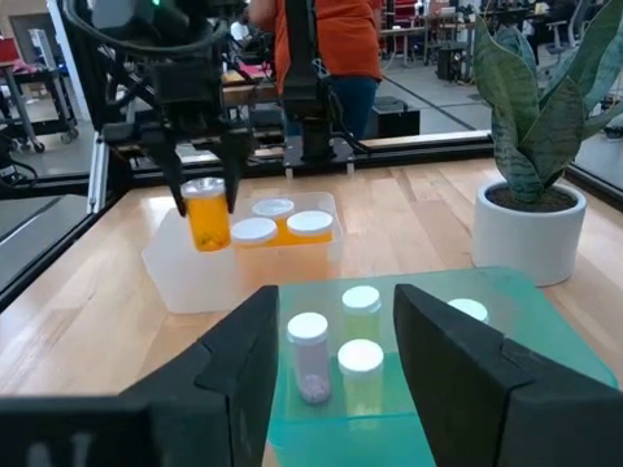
Can you estimate how far pixel (560,118) is from pixel (461,69)? In mm, please.
Answer:
roughly 4424 mm
what is distance of pixel (461,69) to the camera
In mm, please.
Answer:
roughly 4246 mm
Which has the larger distance to the camera, pixel (62,92) or pixel (69,36)?
Answer:
pixel (62,92)
Checking: how far is pixel (156,359) from pixel (69,36)? In mm, please.
Answer:
roughly 580 mm
In this picture, how far from the camera is pixel (70,375)? In mm, please.
Answer:
roughly 339 mm
